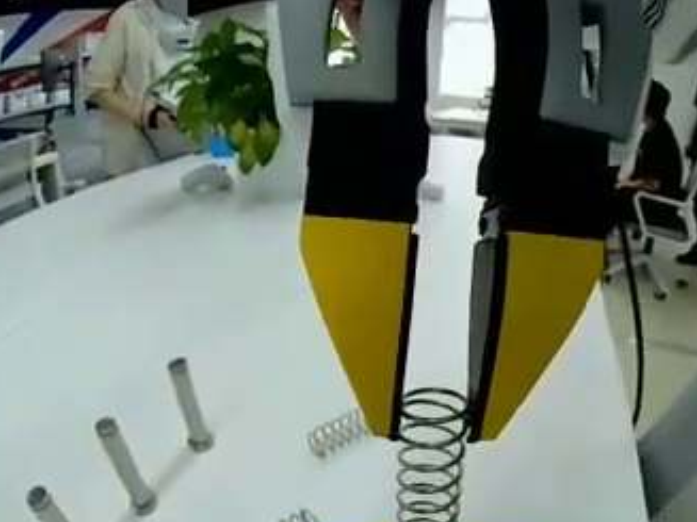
Is it the case that point x=448, y=243 is closer to the camera than point x=56, y=229?
A. Yes B. No
A. Yes

Which of point x=65, y=471 or point x=602, y=337 is the shorter distance from the camera?
A. point x=65, y=471 B. point x=602, y=337
A. point x=65, y=471

distance camera point x=448, y=37
A. 7.568m B. 3.120m C. 4.859m D. 11.787m
C. 4.859m

From the camera's point of view, which is nearer: point x=657, y=267 or point x=269, y=346?
A. point x=657, y=267 B. point x=269, y=346
B. point x=269, y=346

